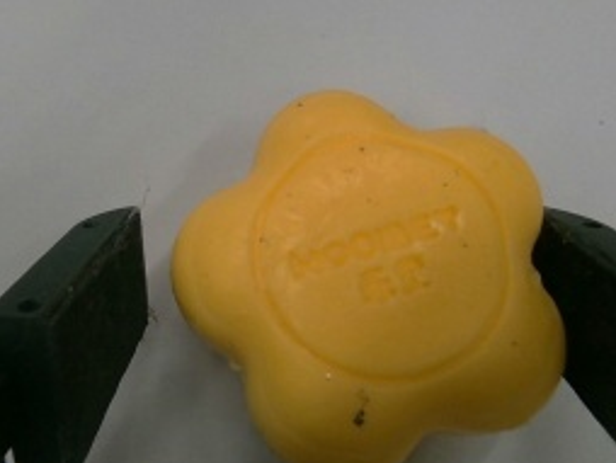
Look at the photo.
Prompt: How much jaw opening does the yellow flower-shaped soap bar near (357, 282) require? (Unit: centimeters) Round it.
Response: 6cm

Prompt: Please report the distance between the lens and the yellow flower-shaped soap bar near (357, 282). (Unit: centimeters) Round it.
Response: 8cm

